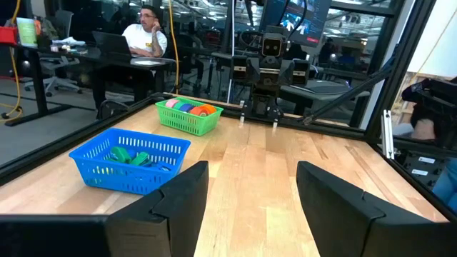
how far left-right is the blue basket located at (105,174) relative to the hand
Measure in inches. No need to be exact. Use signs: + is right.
-8
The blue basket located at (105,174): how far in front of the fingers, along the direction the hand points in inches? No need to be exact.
8
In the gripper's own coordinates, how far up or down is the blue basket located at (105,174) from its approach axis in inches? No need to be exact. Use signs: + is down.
5
